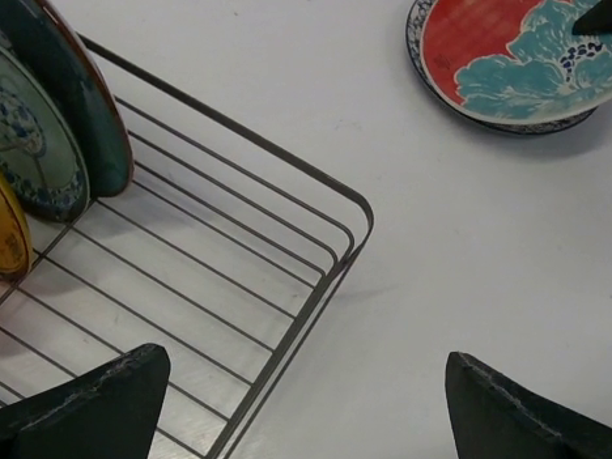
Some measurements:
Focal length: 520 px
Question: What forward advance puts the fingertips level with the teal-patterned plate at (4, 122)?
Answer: About 24.6 cm

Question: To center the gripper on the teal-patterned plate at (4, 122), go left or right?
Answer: Left

